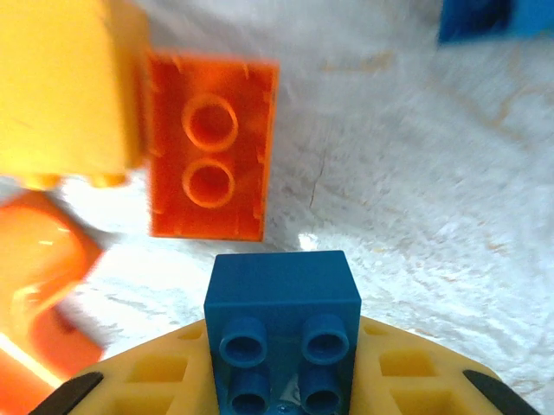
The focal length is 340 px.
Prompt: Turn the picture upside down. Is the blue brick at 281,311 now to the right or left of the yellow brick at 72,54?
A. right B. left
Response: B

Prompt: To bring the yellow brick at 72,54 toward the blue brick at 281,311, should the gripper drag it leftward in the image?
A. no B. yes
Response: A

